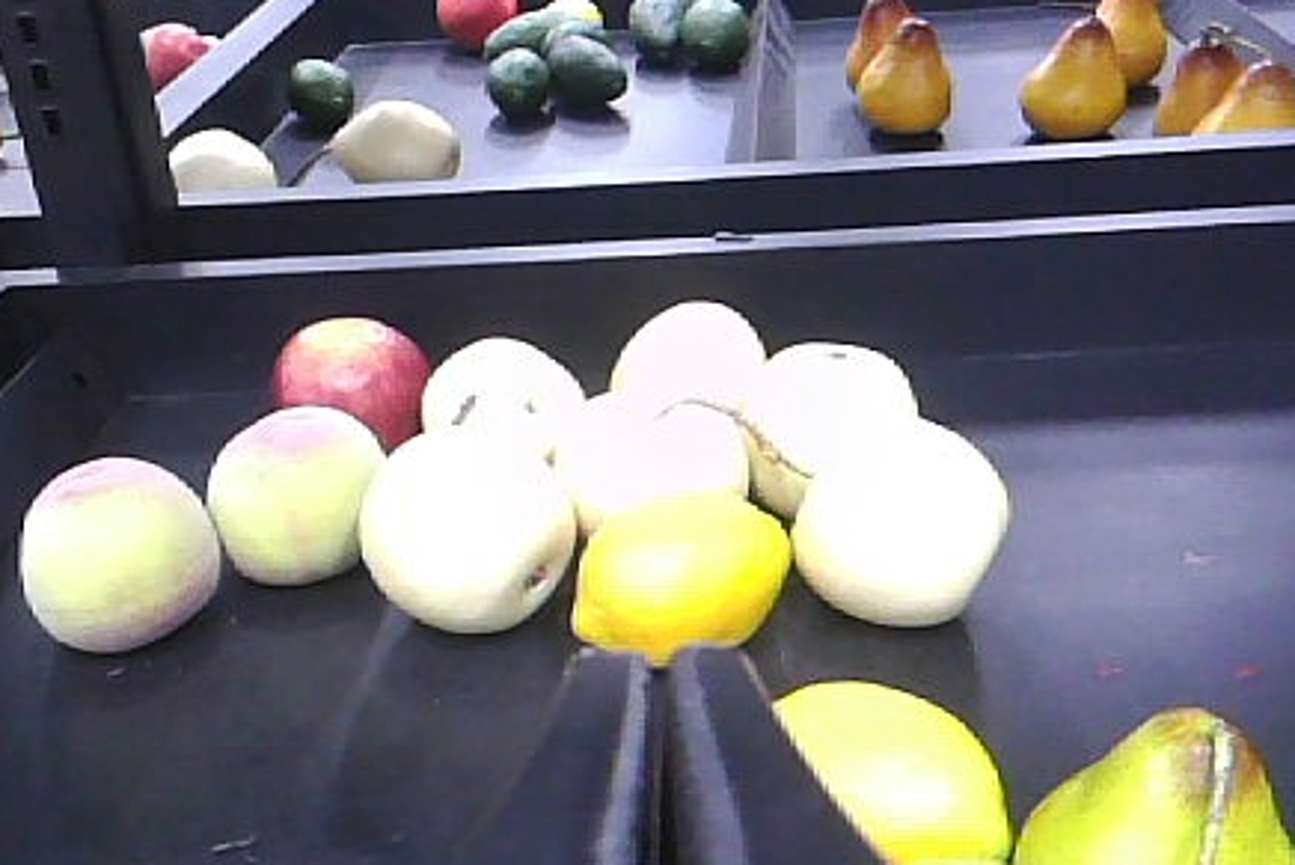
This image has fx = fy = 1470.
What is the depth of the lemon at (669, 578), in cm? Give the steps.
Physical span: about 7.8 cm
Edges: (577, 578), (782, 578)
Span in pixels = 782 - 577 = 205 px
Distance from the camera = focal length * physical span / span in pixels = 1470 * 7.8 / 205 = 55.9 cm
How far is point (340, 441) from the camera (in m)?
0.64
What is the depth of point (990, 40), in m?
1.42
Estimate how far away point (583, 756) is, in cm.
9.6
